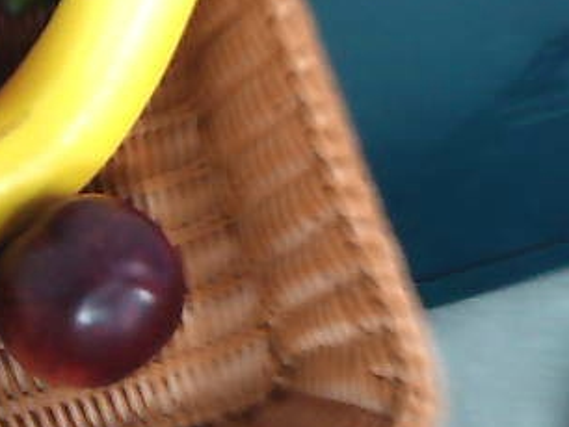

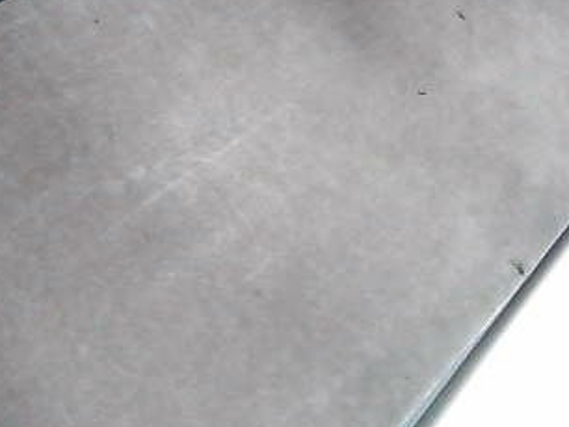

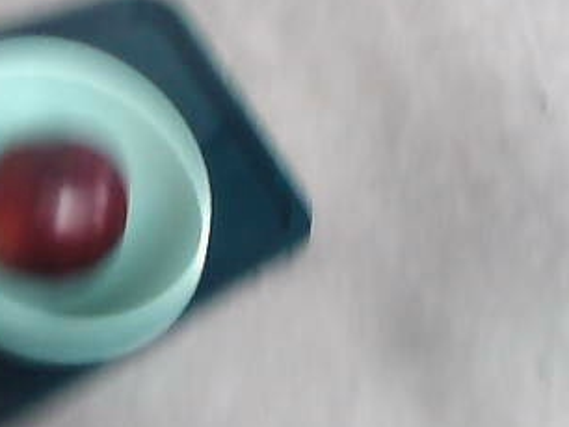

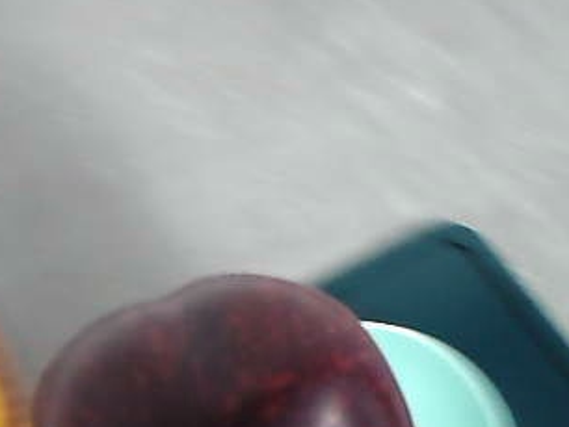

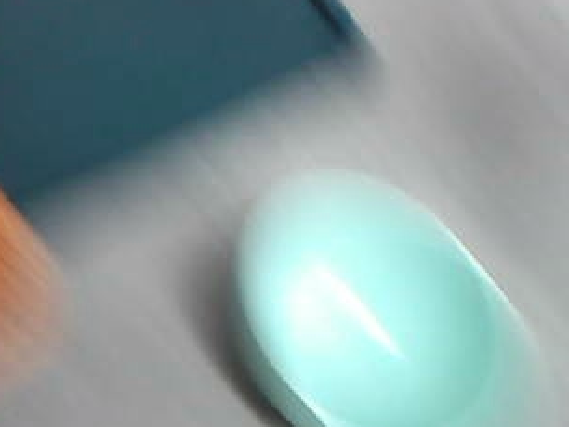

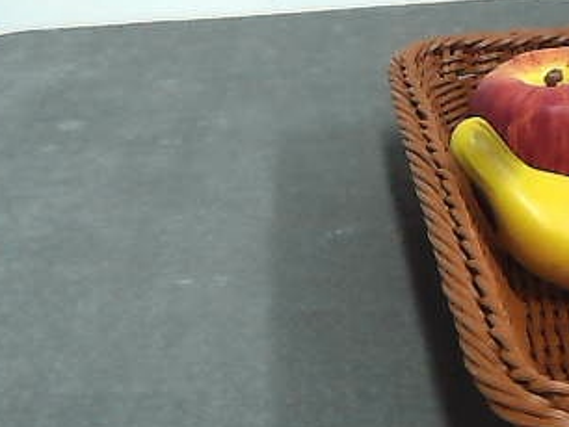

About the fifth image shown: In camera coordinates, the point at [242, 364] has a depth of 15.0 inches.
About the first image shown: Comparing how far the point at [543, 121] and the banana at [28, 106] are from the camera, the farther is the point at [543, 121].
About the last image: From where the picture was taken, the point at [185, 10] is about 28.1 inches away.
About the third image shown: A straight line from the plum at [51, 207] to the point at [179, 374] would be 4.0 inches long.
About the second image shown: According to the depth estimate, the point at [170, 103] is 15.2 inches from the camera.
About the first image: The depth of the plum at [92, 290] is 9.5 inches.
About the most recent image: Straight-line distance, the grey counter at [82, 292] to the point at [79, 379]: 2.4 inches.
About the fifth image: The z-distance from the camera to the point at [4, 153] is 15.3 inches.
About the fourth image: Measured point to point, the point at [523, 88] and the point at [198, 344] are 19.8 inches apart.
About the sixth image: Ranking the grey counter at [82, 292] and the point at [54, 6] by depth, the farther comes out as the point at [54, 6].
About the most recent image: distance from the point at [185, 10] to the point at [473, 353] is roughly 21.3 inches
